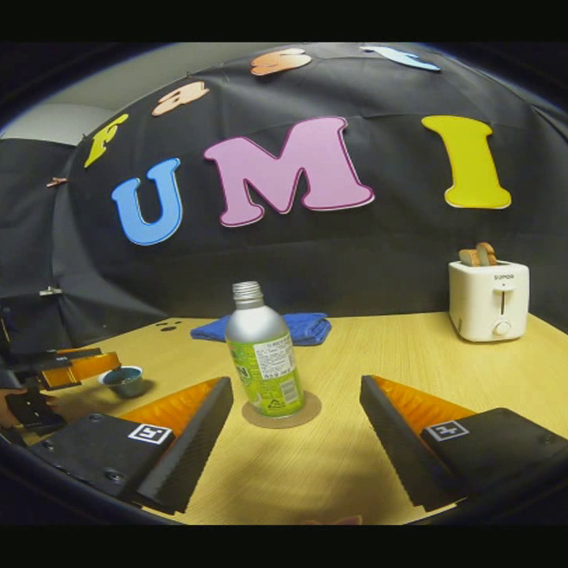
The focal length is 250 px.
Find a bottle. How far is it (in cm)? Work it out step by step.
Location: (264, 360)
Opposite edges: (231, 359), (292, 340)
Span in pixels = sqrt((292 - 231)^2 + (359 - 340)^2) = 64 px
True span ≈ 6.6 cm
Distance from the camera = focal length * true span / span in pixels = 250 * 6.6 / 64 = 25.8 cm
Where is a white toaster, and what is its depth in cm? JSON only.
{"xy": [488, 299], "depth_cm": 29.8}
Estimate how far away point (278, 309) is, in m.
0.675
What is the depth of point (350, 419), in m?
0.238
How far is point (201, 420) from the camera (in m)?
0.090
